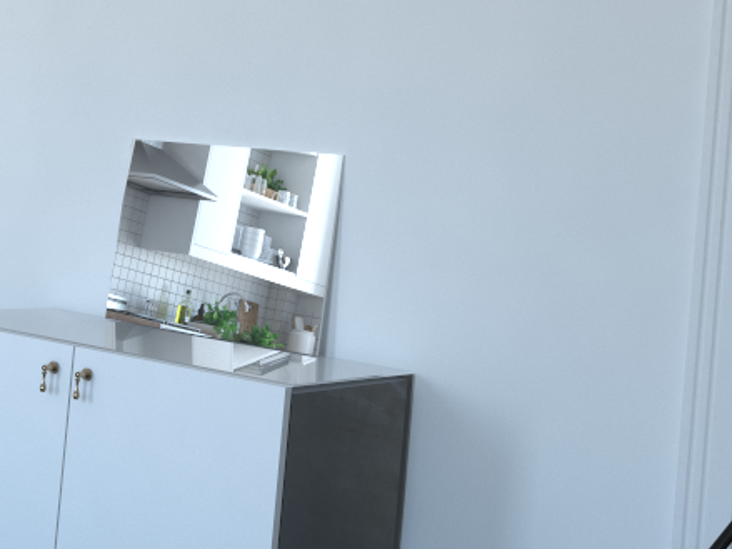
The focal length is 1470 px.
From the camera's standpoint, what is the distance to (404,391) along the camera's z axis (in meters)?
10.4

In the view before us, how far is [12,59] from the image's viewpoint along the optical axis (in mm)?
4305

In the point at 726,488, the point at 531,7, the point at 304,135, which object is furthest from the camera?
the point at 304,135

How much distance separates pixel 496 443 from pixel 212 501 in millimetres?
694

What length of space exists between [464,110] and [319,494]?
21.6ft

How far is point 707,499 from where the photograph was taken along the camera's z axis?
3.23 meters

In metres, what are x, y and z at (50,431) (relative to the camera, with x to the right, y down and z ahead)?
(-0.74, 0.37, 3.47)

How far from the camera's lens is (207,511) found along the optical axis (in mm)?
3233

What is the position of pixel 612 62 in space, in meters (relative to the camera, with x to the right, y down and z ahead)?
(0.55, -0.48, 3.35)

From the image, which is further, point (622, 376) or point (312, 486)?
point (312, 486)

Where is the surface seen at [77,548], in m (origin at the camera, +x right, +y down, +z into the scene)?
(-0.67, 0.63, 3.42)

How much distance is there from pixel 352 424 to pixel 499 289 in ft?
21.9

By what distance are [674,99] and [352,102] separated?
82 centimetres

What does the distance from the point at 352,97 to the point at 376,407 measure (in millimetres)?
6674

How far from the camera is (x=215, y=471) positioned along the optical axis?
322 cm

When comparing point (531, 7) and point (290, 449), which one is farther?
point (290, 449)

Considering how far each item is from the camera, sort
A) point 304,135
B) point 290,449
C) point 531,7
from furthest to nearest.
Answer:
point 290,449, point 304,135, point 531,7

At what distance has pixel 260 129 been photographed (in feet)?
12.6

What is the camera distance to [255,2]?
12.6 ft

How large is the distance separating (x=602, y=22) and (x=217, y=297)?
1.22 metres

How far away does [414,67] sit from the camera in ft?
11.8

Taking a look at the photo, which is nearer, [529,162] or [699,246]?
[699,246]

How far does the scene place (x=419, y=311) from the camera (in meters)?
3.60
